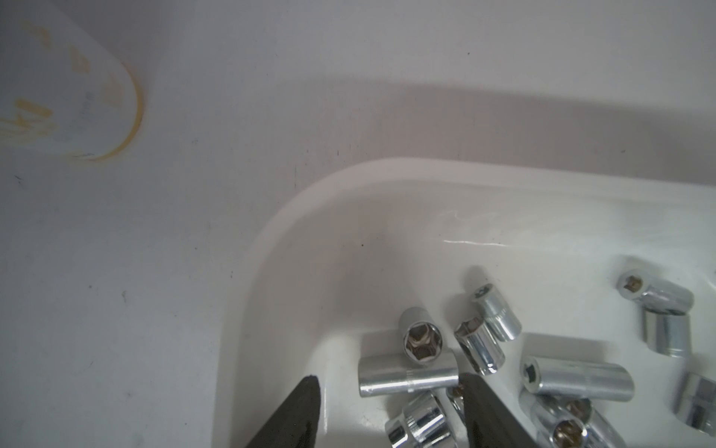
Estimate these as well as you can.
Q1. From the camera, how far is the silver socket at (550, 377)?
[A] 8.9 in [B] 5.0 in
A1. B

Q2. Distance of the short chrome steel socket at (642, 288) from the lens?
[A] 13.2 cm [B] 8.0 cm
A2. A

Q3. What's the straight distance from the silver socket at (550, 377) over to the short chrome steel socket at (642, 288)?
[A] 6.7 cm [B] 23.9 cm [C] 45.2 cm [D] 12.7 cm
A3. A

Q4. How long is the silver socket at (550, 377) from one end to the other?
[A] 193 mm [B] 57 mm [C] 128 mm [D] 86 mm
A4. B

